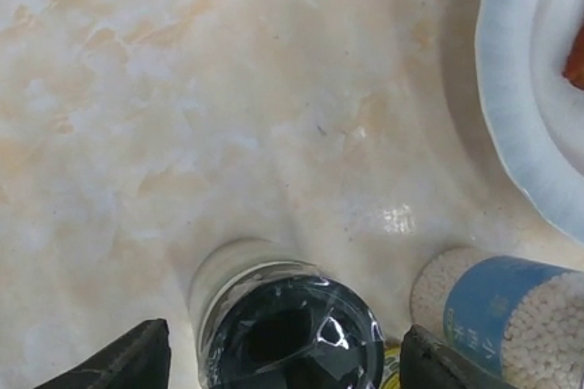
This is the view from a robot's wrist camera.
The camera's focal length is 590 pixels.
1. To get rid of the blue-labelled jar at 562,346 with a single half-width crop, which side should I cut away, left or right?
right
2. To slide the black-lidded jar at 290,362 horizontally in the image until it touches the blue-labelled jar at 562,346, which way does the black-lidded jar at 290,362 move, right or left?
right
